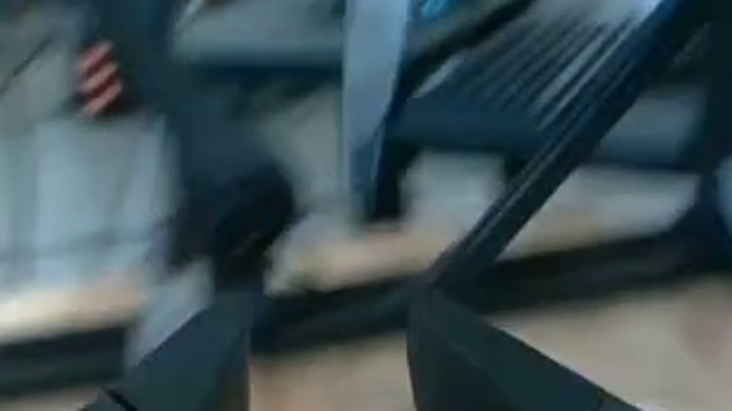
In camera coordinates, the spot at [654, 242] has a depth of 66 centimetres.
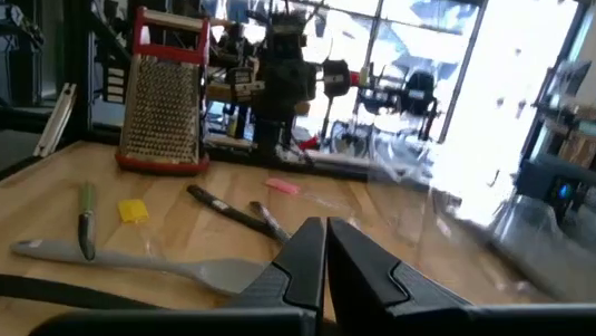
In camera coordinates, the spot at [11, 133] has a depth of 67 centimetres.
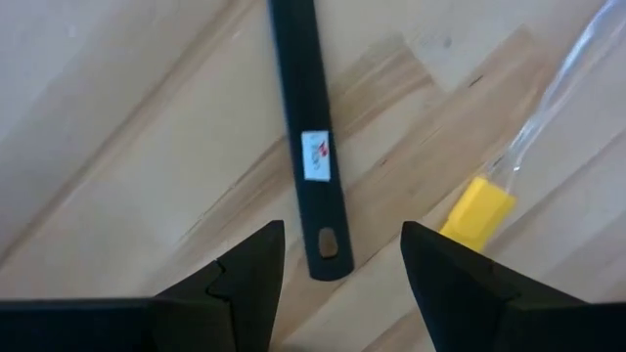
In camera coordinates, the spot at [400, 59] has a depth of 15 centimetres.
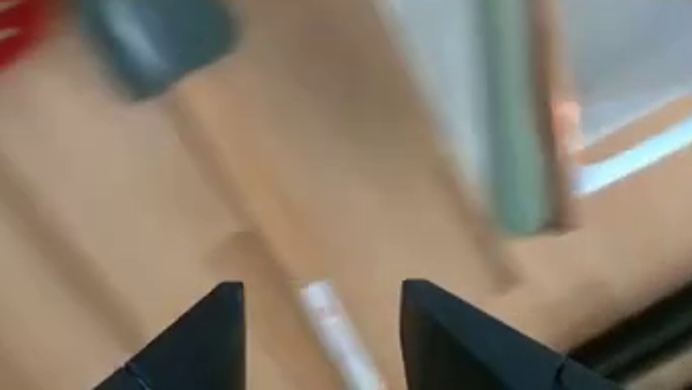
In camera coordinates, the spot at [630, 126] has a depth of 27 centimetres.
